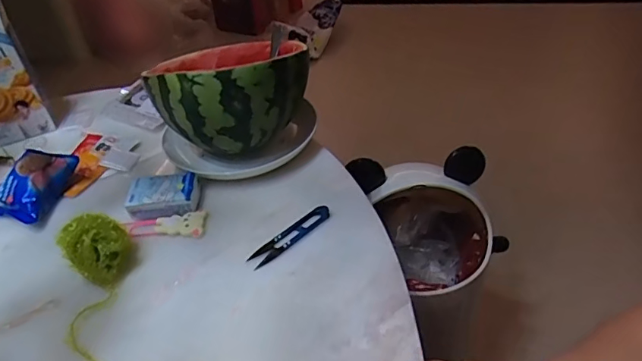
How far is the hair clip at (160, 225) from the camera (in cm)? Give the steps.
Edges: (125, 229), (208, 215)
Actual size ~ 9.3 cm
Size in the image = sqrt((208 - 125)**2 + (229 - 215)**2) = 84 px
Focal length ~ 490 px
Depth = focal length * actual size / size in the image = 490 * 9.3 / 84 = 54.2 cm
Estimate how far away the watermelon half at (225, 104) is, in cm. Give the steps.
Edges: (143, 87), (309, 59)
Actual size ~ 21.1 cm
Size in the image = sqrt((309 - 143)**2 + (87 - 59)**2) = 168 px
Depth = focal length * actual size / size in the image = 490 * 21.1 / 168 = 61.5 cm
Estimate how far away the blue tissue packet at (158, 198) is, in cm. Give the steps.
Edges: (125, 202), (200, 192)
Actual size ~ 8.7 cm
Size in the image = sqrt((200 - 125)**2 + (202 - 192)**2) = 76 px
Depth = focal length * actual size / size in the image = 490 * 8.7 / 76 = 56.1 cm
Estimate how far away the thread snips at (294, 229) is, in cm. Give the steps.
Edges: (248, 261), (325, 205)
Actual size ~ 9.9 cm
Size in the image = sqrt((325 - 248)**2 + (261 - 205)**2) = 95 px
Depth = focal length * actual size / size in the image = 490 * 9.9 / 95 = 51.1 cm
